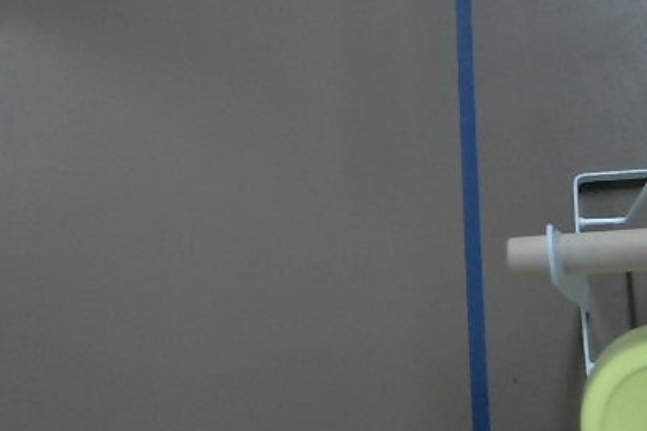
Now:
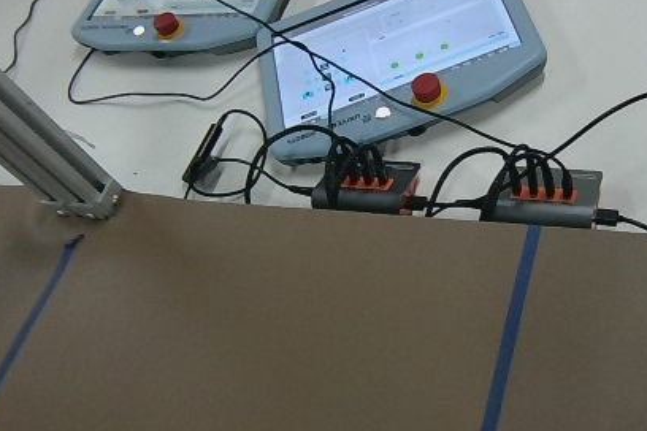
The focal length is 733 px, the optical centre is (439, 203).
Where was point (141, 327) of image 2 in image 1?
[75, 77]
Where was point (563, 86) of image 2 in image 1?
out of view
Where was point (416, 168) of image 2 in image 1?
out of view
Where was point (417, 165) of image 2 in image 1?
out of view
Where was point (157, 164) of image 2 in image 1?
out of view
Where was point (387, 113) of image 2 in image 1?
out of view
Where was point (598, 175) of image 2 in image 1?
out of view
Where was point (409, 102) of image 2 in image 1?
out of view
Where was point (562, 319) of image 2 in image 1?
out of view
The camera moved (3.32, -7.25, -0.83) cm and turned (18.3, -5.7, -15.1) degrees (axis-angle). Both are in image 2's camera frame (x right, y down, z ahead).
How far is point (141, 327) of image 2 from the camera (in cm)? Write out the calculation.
Match in image 1: (75, 77)
Lens distortion: small
Corrected for the turn = (75, 77) rotated by (-18.3, 5.7, 15.1) degrees = (180, 235)
Shift in y = 235 - 327 = -92 px
Pixels from centre = 235 - 203 = 32 px
Depth = (focal length · move down - pixels from centre · move ahead) / shift = (733 · (-7.25) - 32 · (-0.83)) / (-92) = (-5314.25 - (-26.56)) / (-92) = -5287.69 / (-92) = 57.5 cm
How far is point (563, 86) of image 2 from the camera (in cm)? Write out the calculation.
Match in image 1: out of view, so can't triangulate
Depth by eye ≈ 73.8 cm
